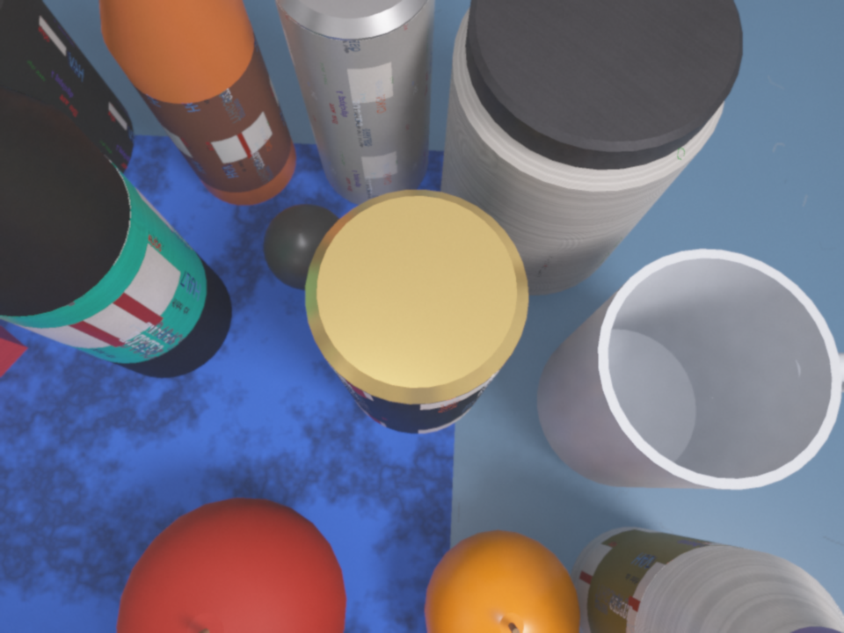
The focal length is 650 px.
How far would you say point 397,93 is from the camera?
0.23 m

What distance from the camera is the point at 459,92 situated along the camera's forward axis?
206 mm

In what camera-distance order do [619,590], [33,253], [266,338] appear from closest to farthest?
[33,253] → [619,590] → [266,338]

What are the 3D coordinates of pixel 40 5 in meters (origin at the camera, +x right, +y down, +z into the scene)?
(-0.146, -0.119, 0.248)

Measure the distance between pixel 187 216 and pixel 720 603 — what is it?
0.28m

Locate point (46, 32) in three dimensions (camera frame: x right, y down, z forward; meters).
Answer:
(-0.144, -0.109, 0.248)

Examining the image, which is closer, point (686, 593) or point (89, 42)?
point (686, 593)

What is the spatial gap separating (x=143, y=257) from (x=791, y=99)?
332 mm

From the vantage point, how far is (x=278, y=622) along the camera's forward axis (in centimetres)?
21.2

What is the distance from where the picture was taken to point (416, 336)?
0.18 m

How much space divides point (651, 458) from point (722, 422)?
0.09 m

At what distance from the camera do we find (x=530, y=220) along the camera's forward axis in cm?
22.7

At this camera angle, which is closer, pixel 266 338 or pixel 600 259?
pixel 600 259

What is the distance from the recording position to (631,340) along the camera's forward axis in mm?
307

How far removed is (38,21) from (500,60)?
180 millimetres

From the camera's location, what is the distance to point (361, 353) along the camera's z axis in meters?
0.18

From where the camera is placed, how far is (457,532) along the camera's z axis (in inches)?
11.35
